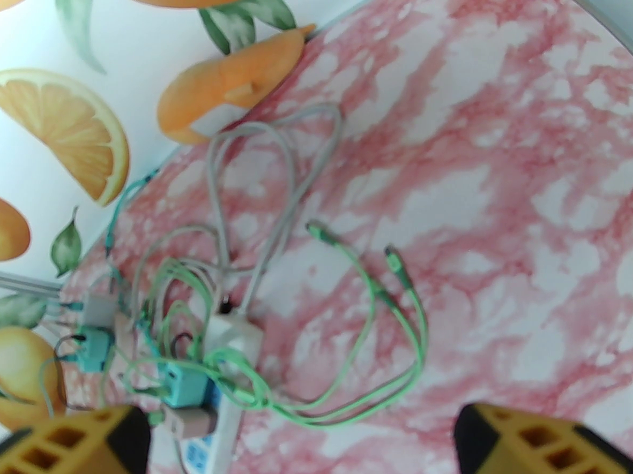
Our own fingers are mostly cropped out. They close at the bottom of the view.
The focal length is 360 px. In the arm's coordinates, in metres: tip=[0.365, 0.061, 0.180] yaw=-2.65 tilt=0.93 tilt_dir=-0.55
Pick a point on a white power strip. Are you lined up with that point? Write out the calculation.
White power strip: pixel (208, 458)
Spot straight below the gripper: (447, 384)
Offset right in the picture ≈ -0.226 m
Offset up in the picture ≈ -0.081 m
Picture right, in the arm's axes = (cos(yaw), sin(yaw)) = (cos(-2.65), sin(-2.65)) = (-0.882, -0.472)
Picture up, in the arm's axes = (-sin(yaw), cos(yaw)) = (0.472, -0.882)
Move = offset right * picture right + offset up * picture up = -0.226 * (-0.882, -0.472) + (-0.081) * (0.472, -0.882) = (0.161, 0.178) m
New position = tip + move = (0.365, 0.061) + (0.161, 0.178) = (0.526, 0.239) m
Distance to move = sqrt(0.161^2 + 0.178^2) = 0.240 m
Lined up (within 0.02 m)? 0.240 >= 0.02, so no
